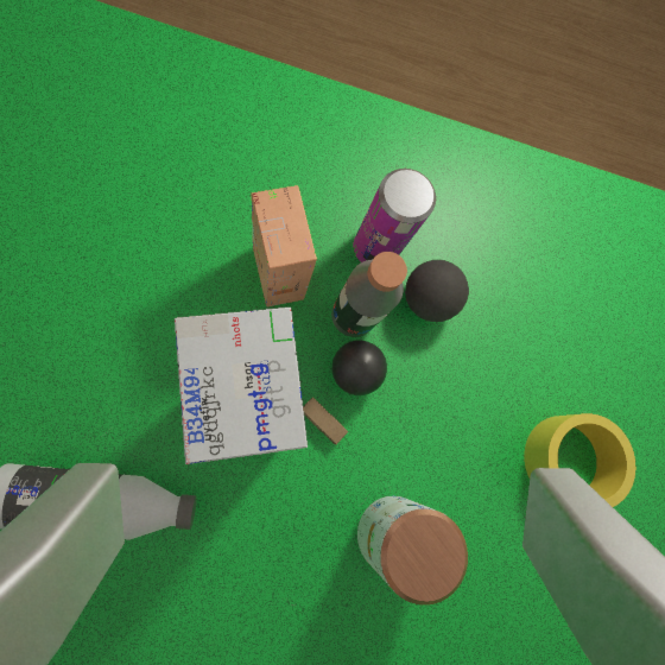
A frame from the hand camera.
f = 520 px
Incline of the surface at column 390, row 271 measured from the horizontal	0°
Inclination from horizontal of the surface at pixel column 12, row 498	5°
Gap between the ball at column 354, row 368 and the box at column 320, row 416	1 in
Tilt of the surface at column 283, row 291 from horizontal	90°
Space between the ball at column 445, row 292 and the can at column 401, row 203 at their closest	1 in
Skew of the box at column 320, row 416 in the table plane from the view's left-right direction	43°
